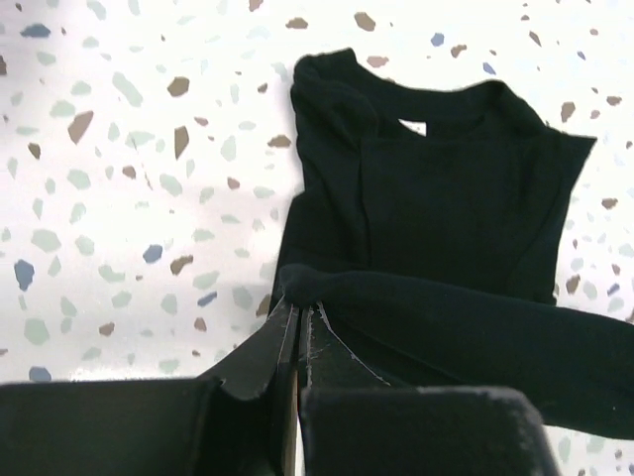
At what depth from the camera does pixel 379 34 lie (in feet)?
1.141

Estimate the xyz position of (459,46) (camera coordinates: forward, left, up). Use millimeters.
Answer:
(363, -129, 185)

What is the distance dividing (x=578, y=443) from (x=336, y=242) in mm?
291

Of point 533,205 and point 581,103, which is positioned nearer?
point 533,205

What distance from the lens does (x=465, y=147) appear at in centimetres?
34.3

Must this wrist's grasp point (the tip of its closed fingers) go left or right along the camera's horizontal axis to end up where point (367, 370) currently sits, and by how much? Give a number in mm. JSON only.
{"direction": "right", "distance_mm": 17}

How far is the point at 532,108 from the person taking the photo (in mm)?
354

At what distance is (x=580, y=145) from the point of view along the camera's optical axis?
35.1cm

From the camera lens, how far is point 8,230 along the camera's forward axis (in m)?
0.277

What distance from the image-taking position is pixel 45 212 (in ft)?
0.927

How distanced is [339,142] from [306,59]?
0.076 m

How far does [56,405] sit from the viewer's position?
0.032 metres

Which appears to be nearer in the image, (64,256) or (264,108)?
(64,256)

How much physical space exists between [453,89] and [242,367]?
1.148 ft

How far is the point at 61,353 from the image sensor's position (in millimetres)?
277

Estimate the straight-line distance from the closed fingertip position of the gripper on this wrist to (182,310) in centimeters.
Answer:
18.0

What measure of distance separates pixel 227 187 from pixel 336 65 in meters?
0.138

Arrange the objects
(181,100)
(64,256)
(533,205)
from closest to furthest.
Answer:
1. (64,256)
2. (181,100)
3. (533,205)

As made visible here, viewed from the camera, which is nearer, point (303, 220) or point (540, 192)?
point (303, 220)

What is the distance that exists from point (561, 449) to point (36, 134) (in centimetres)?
51.1

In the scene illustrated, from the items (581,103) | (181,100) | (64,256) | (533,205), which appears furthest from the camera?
(581,103)

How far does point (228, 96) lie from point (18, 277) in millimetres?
207

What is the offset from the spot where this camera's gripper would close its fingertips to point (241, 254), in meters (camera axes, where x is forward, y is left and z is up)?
(0.159, 0.057, 0.014)

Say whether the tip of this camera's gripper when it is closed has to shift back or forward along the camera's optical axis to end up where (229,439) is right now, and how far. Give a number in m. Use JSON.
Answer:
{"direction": "back", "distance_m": 0.103}

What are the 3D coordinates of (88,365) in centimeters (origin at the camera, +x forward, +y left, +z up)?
(27.9, 17.2, -9.1)

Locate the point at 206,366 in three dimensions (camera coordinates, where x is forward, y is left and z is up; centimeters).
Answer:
(29.5, 9.0, -9.6)

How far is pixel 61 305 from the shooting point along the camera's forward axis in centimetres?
27.9
